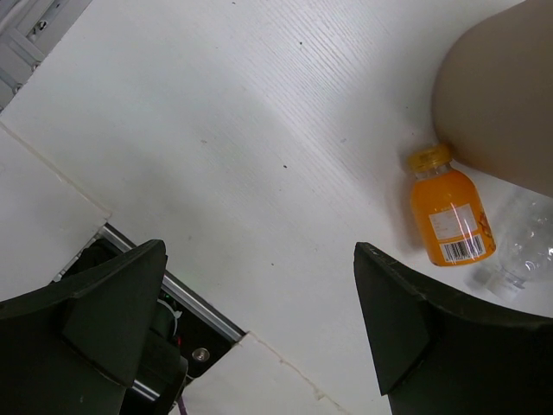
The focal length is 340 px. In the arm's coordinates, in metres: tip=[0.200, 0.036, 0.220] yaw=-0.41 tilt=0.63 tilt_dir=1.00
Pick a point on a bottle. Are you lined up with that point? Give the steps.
Bottle: pixel (446, 205)
Where the gripper would land if lowered vertically: (242, 172)
Error right in the picture: about 0.189 m
Error up in the picture: about -0.025 m
Picture right, in the arm's axes = (cos(yaw), sin(yaw)) = (cos(-0.41), sin(-0.41)) = (0.917, -0.399)
Picture up, in the arm's axes = (-sin(yaw), cos(yaw)) = (0.399, 0.917)
Move = error right * picture right + error up * picture up = 0.189 * (0.917, -0.399) + (-0.025) * (0.399, 0.917) = (0.163, -0.098) m
Goal = tip + move = (0.200, 0.036) + (0.163, -0.098) = (0.363, -0.062) m
Length of the move = sqrt(0.163^2 + (-0.098)^2) = 0.190 m
Lined up (within 0.02 m)? 0.190 >= 0.02, so no
